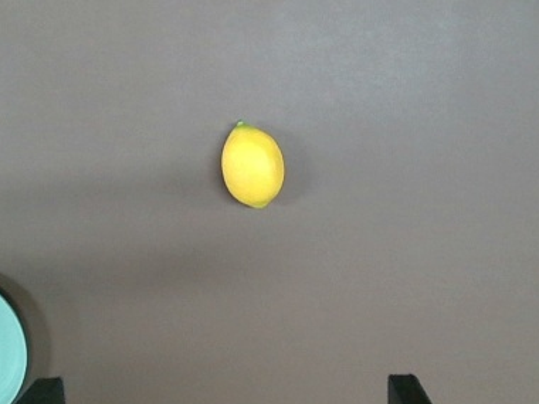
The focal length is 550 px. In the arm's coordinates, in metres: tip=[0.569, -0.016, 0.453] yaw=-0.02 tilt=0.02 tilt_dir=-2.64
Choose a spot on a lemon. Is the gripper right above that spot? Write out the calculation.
Lemon: pixel (254, 166)
Where the gripper would land: (256, 192)
Gap right in the picture ~ -0.002 m
Gap up in the picture ~ 0.027 m
Picture right, in the arm's axes = (cos(yaw), sin(yaw)) = (cos(-0.02), sin(-0.02)) = (1.000, -0.020)
Picture up, in the arm's axes = (-sin(yaw), cos(yaw)) = (0.020, 1.000)
Move = gap right * picture right + gap up * picture up = -0.002 * (1.000, -0.020) + 0.027 * (0.020, 1.000) = (-0.001, 0.027) m
Target = tip + move = (0.569, -0.016) + (-0.001, 0.027) = (0.568, 0.011) m
Length of the move = sqrt((-0.001)**2 + 0.027**2) = 0.027 m
Lined up (within 0.02 m)? 0.027 >= 0.02, so no
